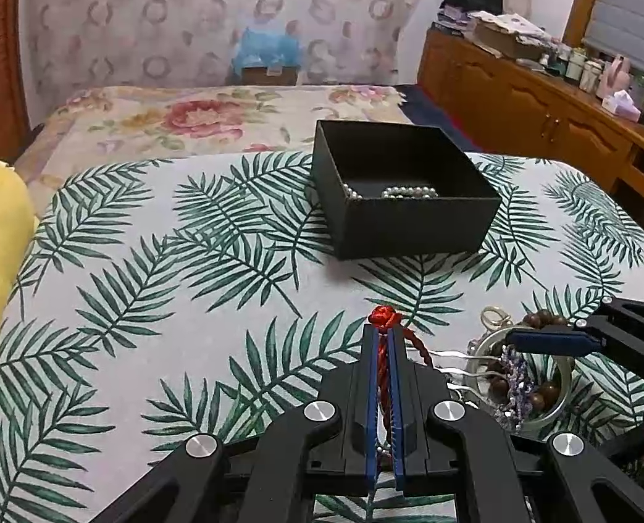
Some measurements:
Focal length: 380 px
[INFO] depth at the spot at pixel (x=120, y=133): 0.968 m.
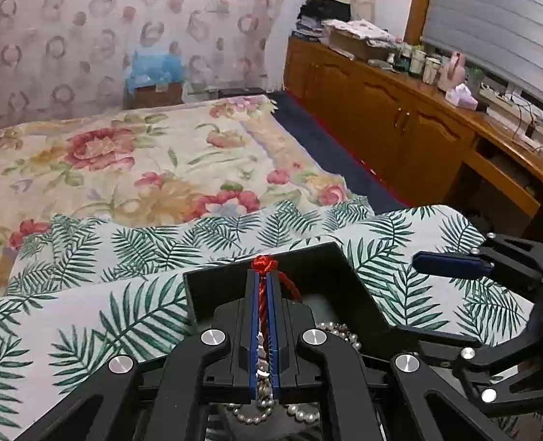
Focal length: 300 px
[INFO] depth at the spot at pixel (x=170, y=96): 1.566 m.
